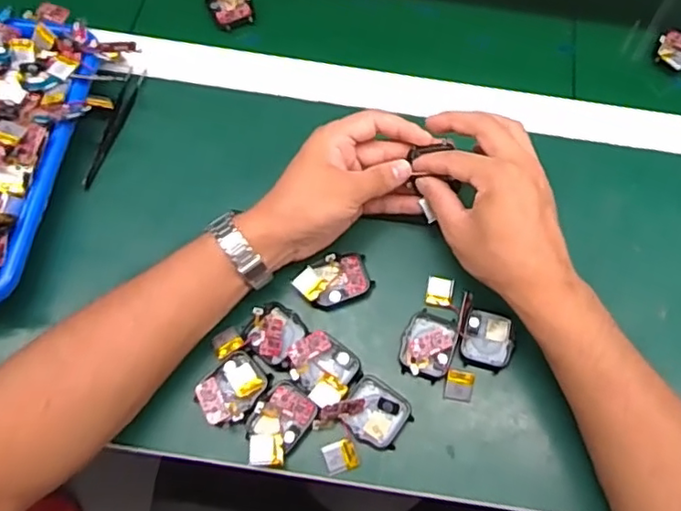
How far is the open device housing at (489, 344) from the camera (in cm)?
44.4
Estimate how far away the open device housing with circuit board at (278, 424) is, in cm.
40.9
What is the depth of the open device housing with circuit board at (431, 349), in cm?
43.8
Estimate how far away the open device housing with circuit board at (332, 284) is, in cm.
45.3
